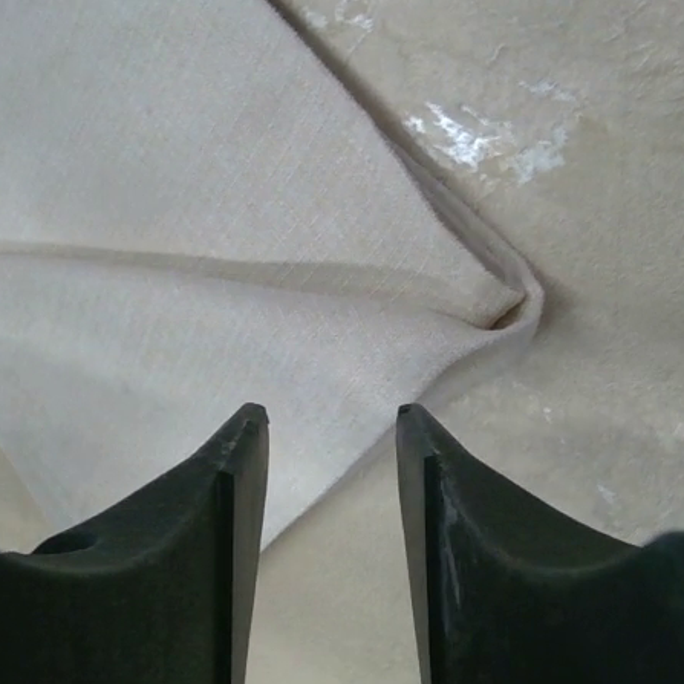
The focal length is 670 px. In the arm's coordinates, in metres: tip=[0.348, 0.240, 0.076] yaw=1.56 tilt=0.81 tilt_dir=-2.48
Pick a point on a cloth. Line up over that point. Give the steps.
Cloth: pixel (156, 248)
Where the gripper would land: (443, 350)
Error right in the image ≈ -0.116 m
Error up in the image ≈ 0.022 m
Image right, in the arm's axes = (cos(yaw), sin(yaw)) = (cos(1.56), sin(1.56)) = (0.011, 1.000)
Image up, in the arm's axes = (-sin(yaw), cos(yaw)) = (-1.000, 0.011)
Move = error right × image right + error up × image up = -0.116 × (0.011, 1.000) + 0.022 × (-1.000, 0.011) = (-0.023, -0.116) m
Target = tip + move = (0.348, 0.240) + (-0.023, -0.116) = (0.325, 0.124) m
Length of the move = √((-0.023)² + (-0.116)²) = 0.118 m
Lined up before the move (within 0.02 m)? 0.118 ≥ 0.02, so no
